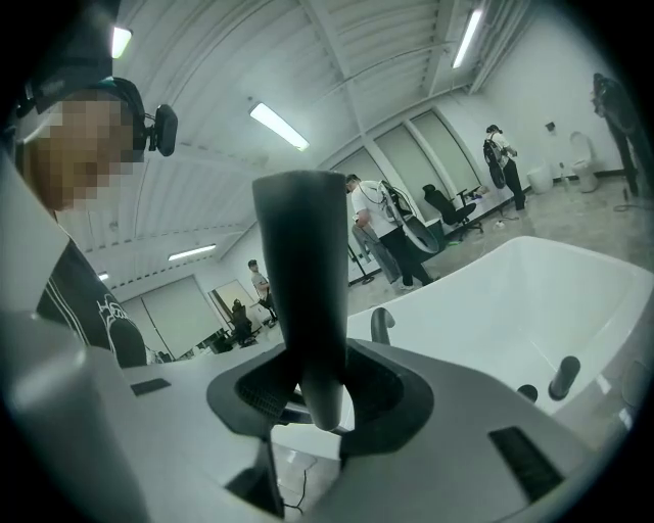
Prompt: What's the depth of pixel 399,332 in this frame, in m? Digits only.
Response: 0.69

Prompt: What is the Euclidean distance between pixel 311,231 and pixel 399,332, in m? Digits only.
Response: 0.80

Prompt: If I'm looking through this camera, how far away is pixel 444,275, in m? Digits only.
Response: 1.55

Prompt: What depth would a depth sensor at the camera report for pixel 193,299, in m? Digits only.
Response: 3.38

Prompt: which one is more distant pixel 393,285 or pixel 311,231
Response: pixel 393,285

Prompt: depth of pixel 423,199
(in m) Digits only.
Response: 2.50

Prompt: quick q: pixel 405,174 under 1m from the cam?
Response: No.

